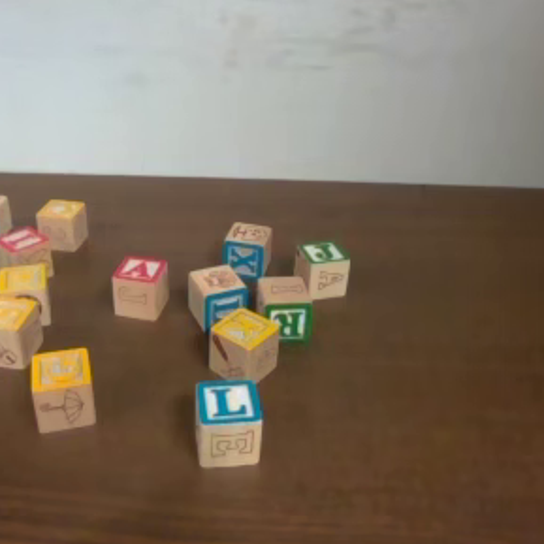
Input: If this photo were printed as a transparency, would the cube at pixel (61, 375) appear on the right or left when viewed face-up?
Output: Left.
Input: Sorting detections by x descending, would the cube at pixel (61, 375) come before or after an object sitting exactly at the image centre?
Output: After.
